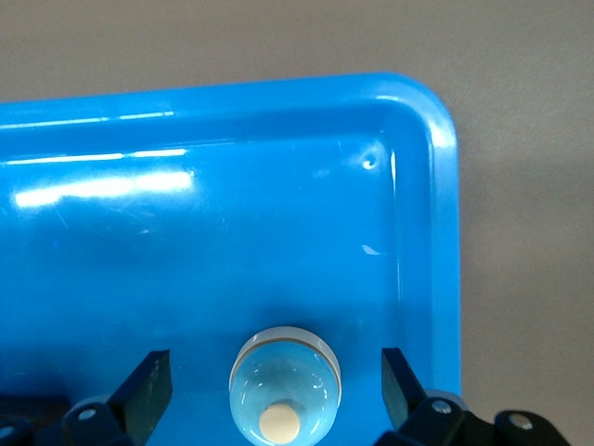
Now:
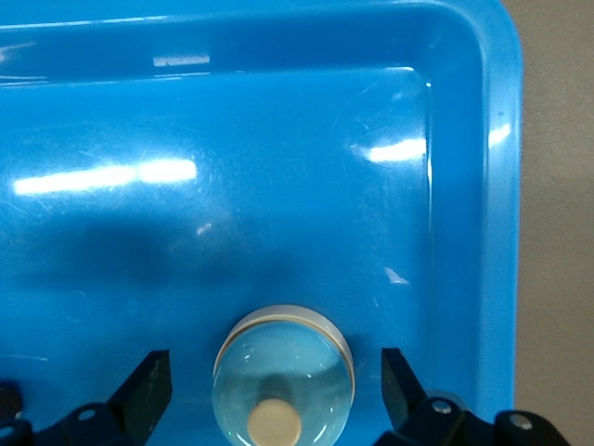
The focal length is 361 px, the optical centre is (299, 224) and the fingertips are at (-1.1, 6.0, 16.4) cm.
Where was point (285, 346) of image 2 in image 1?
[285, 361]
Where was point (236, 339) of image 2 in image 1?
[246, 357]
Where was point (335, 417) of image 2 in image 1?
[326, 414]
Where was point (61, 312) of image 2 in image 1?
[101, 339]
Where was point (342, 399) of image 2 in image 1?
[331, 399]
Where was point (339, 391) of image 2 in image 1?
[328, 394]
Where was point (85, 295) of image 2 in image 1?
[120, 324]
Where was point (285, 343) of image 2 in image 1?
[285, 359]
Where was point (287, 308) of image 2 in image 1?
[285, 329]
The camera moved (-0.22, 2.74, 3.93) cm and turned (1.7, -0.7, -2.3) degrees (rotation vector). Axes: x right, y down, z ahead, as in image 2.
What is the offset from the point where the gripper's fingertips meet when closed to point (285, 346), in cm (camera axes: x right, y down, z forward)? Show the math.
Same point in image 1: (285, 361)
Lens distortion: small
With the camera's turn undone = (285, 361) rotated by (-1.7, 0.7, 2.3) degrees = (284, 373)
Disparity in y = 373 - 346 = 27 px
Pixels from centre = 373 - 224 = 149 px
Depth = (focal length × move down - pixels from centre × move ahead) / disparity = (361 × 2.74 - 149 × 3.93) / 27 = (989.14 - 585.57) / 27 = 403.57 / 27 = 14.9 cm
Right of the camera = (x - centre x) × depth / focal length = (285 - 299) × 14.9 / 361 = -0.6 cm
Down from the camera = (y - centre y) × depth / focal length = (346 - 224) × 14.9 / 361 = 5.0 cm
Offset = (right, down, depth) - fingertips = (-0.6, 5.0, 14.9) - (-1.1, 6.0, 16.4) = (0.5, -1.0, -1.5) cm
Between the fingers? maybe
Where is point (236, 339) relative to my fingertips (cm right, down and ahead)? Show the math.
Same point in image 1: (246, 357)
Lens distortion: small
With the camera's turn undone = (246, 357) rotated by (-1.7, 0.7, 2.3) degrees = (244, 367)
Disparity in y = 367 - 339 = 28 px
Pixels from centre = 367 - 224 = 143 px
Depth = (focal length × move down - pixels from centre × move ahead) / disparity = (361 × 2.74 - 143 × 3.93) / 28 = (989.14 - 561.99) / 28 = 427.15 / 28 = 15.3 cm
Right of the camera = (x - centre x) × depth / focal length = (236 - 299) × 15.3 / 361 = -2.7 cm
Down from the camera = (y - centre y) × depth / focal length = (339 - 224) × 15.3 / 361 = 4.9 cm
Offset = (right, down, depth) - fingertips = (-2.7, 4.9, 15.3) - (-1.1, 6.0, 16.4) = (-1.6, -1.1, -1.1) cm
Between the fingers? maybe
